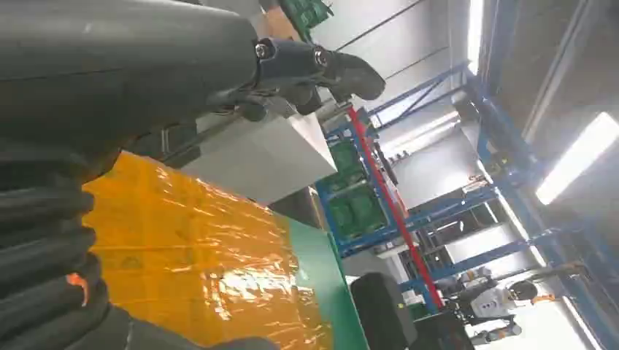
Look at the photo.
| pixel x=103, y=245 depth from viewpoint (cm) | 27.8 |
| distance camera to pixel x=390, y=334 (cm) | 87.8 |
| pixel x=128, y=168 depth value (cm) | 34.1 |
